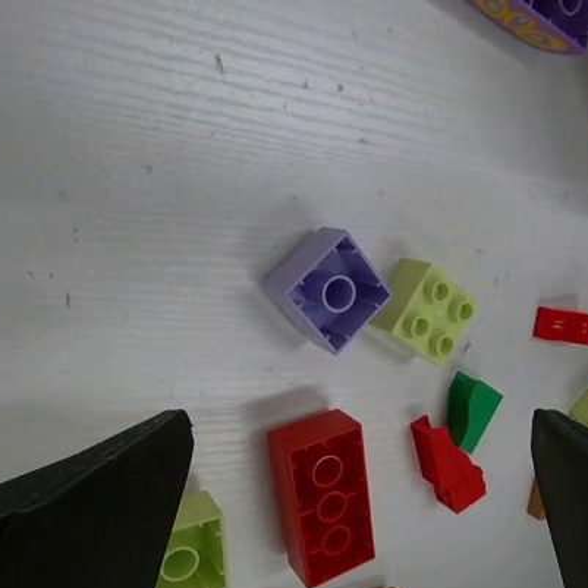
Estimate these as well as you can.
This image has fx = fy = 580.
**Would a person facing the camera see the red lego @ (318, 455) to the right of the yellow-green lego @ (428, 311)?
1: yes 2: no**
1

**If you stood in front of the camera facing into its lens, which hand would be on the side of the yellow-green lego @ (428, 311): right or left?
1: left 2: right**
1

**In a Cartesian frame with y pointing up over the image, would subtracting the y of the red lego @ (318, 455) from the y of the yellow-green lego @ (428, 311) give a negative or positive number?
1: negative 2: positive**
2

